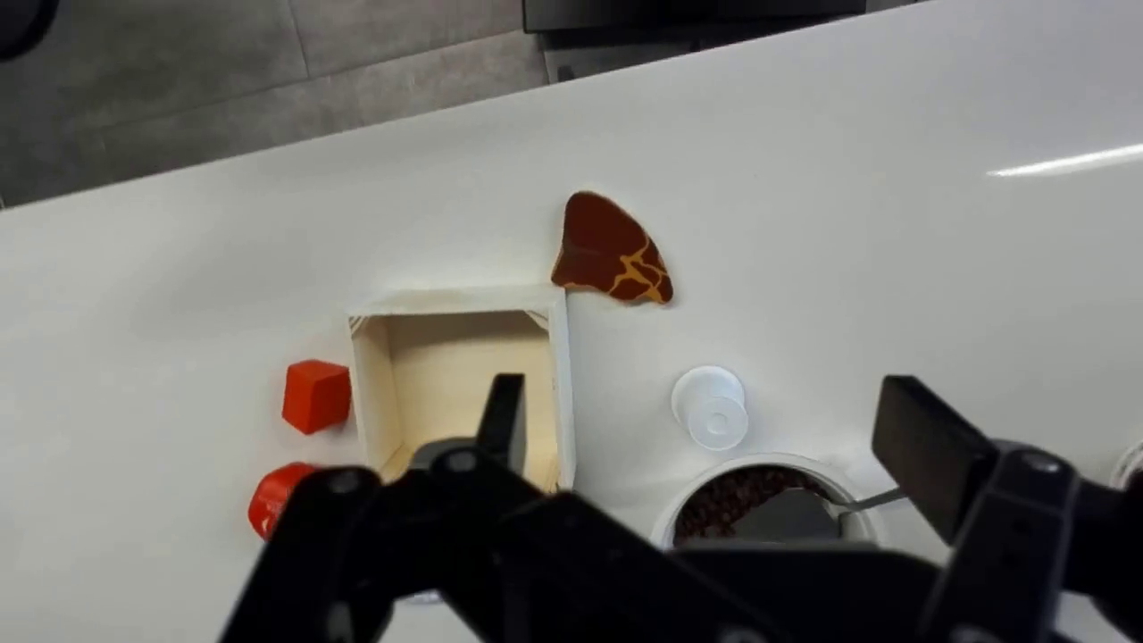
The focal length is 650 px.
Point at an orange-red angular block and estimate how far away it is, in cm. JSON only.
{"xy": [315, 405], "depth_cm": 44.3}
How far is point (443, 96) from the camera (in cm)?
126.8
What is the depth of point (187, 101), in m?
1.304
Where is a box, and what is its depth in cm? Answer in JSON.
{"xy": [438, 338], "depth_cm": 45.9}
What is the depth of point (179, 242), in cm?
46.3
